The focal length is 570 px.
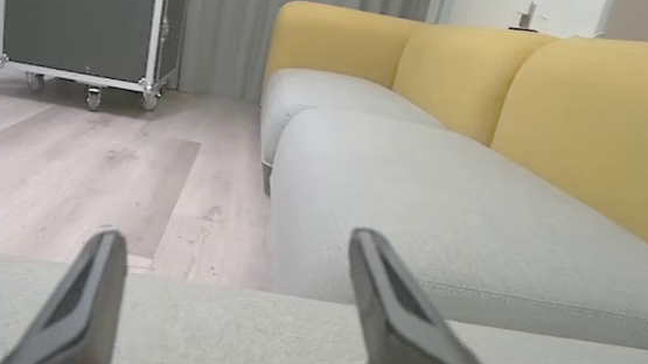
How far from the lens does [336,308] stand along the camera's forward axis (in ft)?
1.568

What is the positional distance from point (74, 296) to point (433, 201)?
0.812 metres

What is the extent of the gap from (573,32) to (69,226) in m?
1.738

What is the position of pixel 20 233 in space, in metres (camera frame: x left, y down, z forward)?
(0.706, 0.120, 1.238)

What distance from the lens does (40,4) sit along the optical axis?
94.11 inches

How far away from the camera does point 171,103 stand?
10.111 feet

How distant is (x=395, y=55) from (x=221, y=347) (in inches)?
104.41

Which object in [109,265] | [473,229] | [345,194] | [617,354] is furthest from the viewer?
[345,194]

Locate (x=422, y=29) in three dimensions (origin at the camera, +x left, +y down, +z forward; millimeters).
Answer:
(-444, -710, 2786)

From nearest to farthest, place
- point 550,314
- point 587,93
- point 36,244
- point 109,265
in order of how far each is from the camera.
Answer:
1. point 109,265
2. point 550,314
3. point 36,244
4. point 587,93

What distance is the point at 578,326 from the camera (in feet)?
2.263

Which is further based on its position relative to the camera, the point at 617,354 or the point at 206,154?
the point at 206,154

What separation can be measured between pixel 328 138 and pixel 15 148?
117.5cm

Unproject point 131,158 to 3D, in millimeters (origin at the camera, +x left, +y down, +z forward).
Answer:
(695, -89, 1992)

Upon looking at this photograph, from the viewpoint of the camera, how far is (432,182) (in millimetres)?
982

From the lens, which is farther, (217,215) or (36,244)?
(217,215)

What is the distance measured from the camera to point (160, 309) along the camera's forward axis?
0.388m

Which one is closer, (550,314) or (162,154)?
(550,314)

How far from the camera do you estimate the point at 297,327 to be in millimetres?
410

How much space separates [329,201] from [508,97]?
102.9 cm

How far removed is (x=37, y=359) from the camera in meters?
0.069

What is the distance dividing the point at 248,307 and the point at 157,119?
7.877ft

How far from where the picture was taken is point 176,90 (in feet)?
11.914
